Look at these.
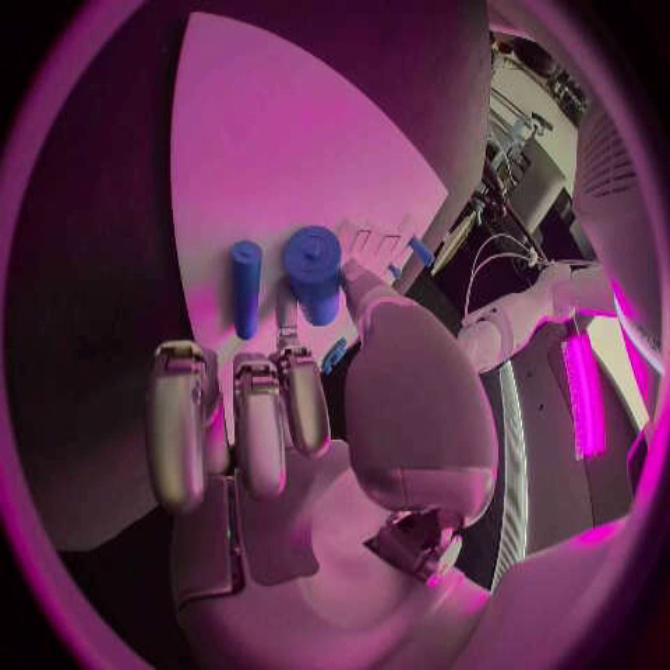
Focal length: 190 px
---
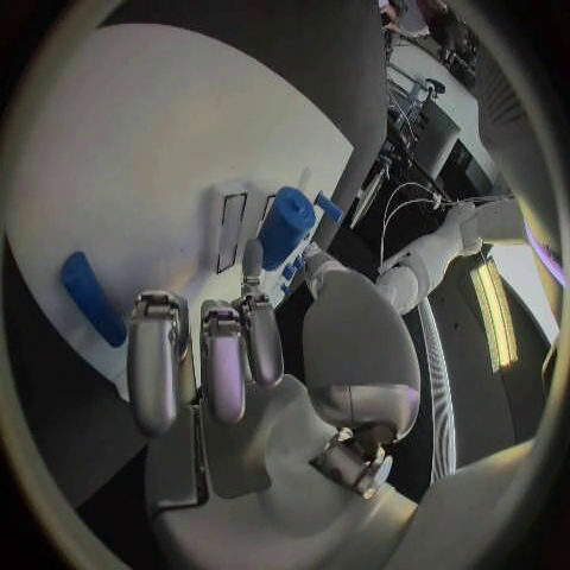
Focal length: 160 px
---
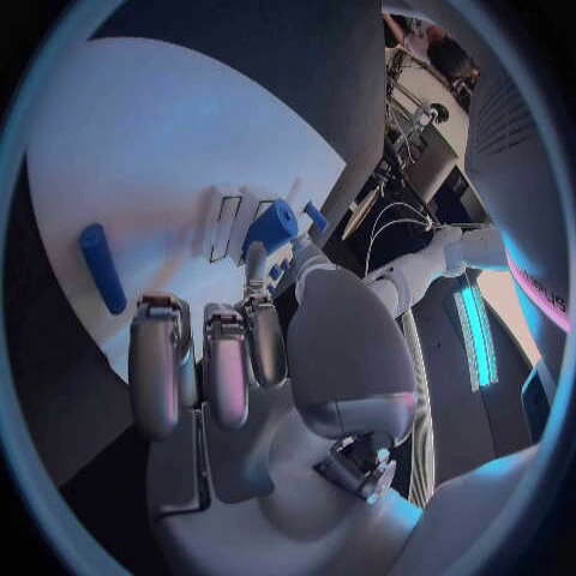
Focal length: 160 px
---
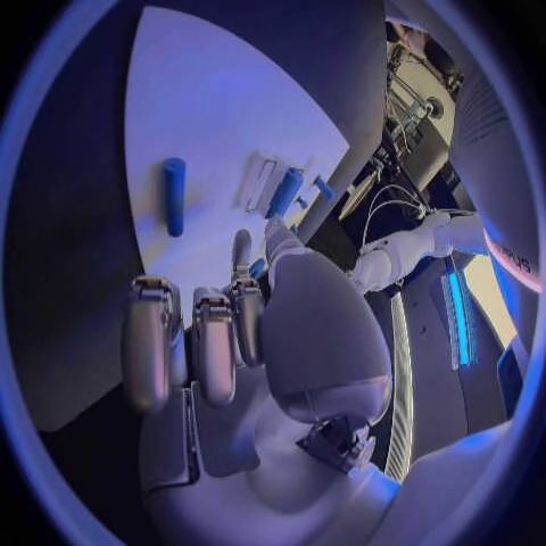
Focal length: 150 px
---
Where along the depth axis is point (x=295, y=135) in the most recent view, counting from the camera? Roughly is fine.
I'd estimate 15cm.
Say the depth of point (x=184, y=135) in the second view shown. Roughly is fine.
Looks like 6cm.
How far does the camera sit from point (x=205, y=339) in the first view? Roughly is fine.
Its depth is about 10cm.
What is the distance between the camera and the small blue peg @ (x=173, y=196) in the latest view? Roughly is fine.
It's 8cm away.
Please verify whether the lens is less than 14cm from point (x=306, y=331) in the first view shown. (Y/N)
N
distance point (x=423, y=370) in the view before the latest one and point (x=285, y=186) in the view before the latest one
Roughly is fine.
Around 271cm.
